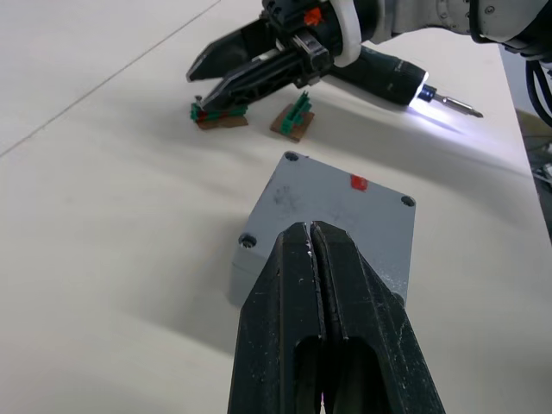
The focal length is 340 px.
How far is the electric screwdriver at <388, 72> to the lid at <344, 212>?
About 0.210 m
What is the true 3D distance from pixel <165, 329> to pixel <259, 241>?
About 0.066 m
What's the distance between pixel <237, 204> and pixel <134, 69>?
About 0.174 m
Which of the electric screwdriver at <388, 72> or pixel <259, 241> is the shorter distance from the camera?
Pixel <259, 241>
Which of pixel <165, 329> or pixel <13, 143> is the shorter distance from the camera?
Pixel <165, 329>
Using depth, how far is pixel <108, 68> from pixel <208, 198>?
About 0.169 m
